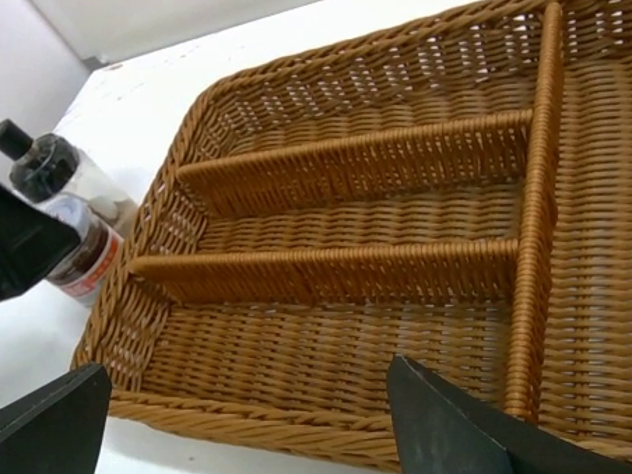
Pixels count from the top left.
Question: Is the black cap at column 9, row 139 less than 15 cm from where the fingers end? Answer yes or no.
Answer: no

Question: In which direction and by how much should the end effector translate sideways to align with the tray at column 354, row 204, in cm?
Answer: It's 6.8 cm right.

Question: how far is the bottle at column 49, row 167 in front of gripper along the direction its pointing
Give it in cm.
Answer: 28.5 cm from the fingertips.

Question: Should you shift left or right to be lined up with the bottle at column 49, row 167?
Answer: Hmm, left.

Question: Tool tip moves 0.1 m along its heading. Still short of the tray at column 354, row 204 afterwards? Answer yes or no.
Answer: yes

